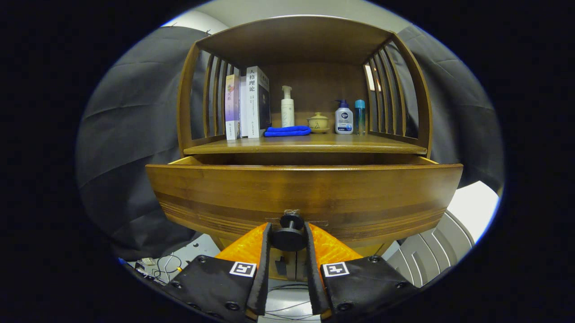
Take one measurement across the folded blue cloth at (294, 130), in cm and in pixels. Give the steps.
True span: about 13.9 cm
Opposite edges: (264, 132), (311, 130)
Span in the image = sqrt((311 - 264)^2 + (132 - 130)^2) = 47 px
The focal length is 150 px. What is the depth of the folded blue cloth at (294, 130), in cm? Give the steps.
Depth = focal length * true span / span in the image = 150 * 13.9 / 47 = 44.4 cm
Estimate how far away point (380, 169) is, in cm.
12.9
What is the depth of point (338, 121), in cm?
46.6
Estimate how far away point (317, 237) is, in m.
0.109
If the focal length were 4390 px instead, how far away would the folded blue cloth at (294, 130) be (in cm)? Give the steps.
Depth = focal length * true span / span in the image = 4390 * 13.9 / 47 = 1298.3 cm
